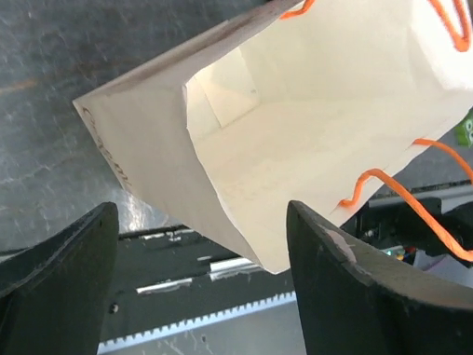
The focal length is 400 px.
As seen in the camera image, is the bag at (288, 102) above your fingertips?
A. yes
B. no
A. yes

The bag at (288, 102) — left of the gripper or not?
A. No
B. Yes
A. No

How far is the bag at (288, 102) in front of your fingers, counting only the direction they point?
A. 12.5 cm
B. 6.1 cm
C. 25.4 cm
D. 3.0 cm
C. 25.4 cm

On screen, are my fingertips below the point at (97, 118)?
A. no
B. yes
B. yes

